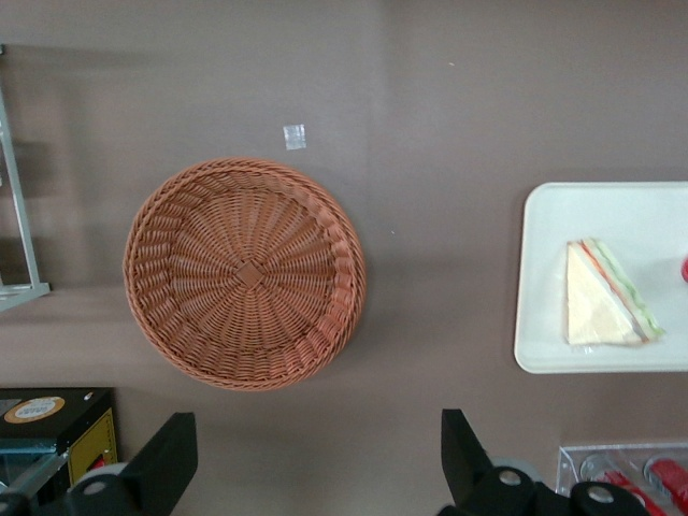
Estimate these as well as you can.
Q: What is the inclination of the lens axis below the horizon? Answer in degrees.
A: 80
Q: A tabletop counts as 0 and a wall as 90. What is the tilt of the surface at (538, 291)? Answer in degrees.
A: 1
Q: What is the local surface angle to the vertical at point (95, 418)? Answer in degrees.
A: 2
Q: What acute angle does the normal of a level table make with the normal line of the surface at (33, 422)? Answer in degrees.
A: 89
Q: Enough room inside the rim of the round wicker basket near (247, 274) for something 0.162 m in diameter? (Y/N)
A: Y
